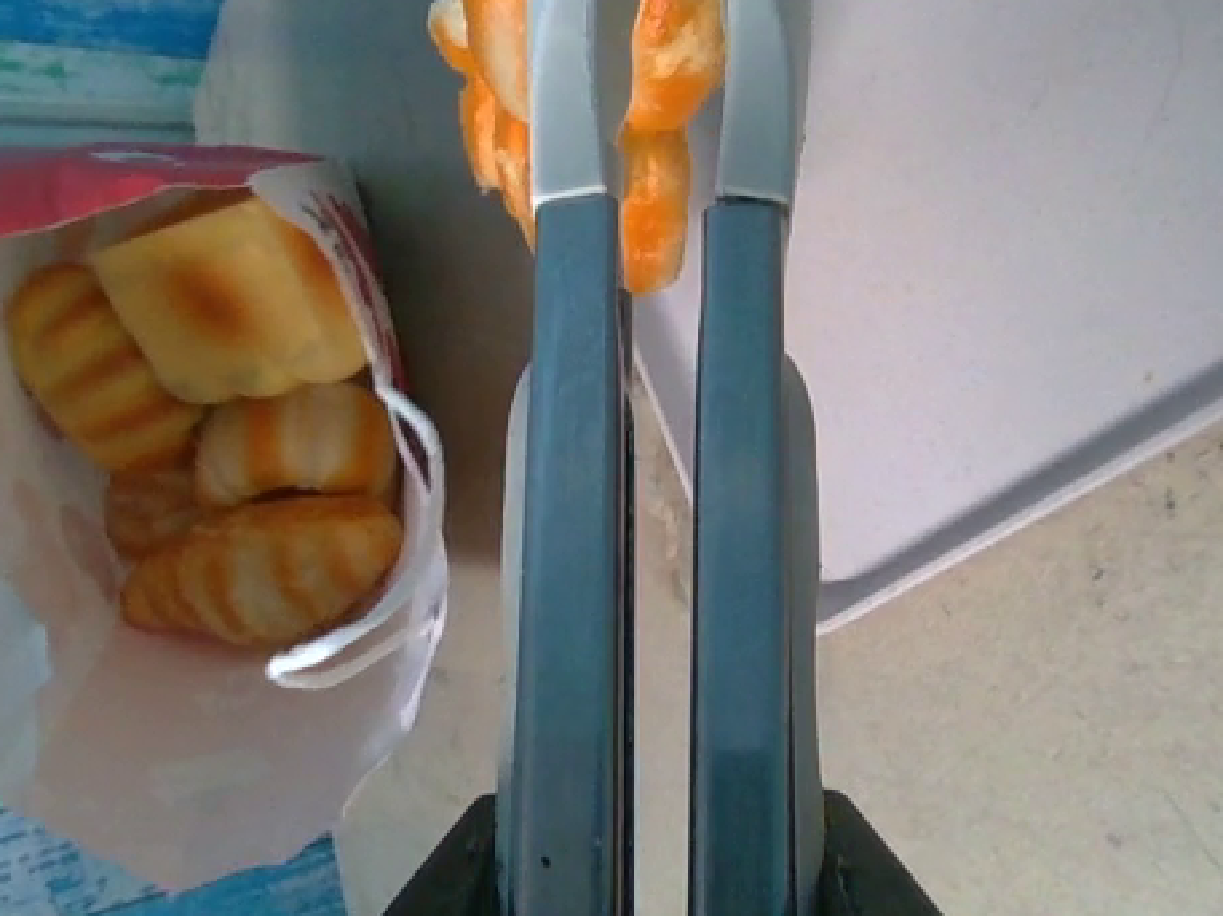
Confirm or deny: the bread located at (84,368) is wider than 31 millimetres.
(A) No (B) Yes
B
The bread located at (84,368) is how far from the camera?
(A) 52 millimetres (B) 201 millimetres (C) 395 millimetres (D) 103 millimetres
C
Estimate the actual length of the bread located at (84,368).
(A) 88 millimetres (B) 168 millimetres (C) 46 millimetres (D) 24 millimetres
A
